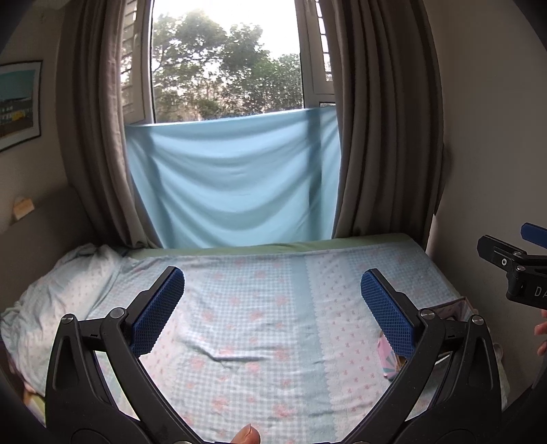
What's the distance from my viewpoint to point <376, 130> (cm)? It's about 80.1 centimeters away.
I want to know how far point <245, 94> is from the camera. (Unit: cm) Point <245, 94> sits about 97.6 centimeters away.
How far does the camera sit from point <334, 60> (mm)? Around 754 millimeters.
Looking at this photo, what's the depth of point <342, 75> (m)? 0.764 meters.
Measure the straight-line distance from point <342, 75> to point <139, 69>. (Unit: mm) The distance is about 1133 millimeters.
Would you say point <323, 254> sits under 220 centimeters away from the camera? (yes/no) yes
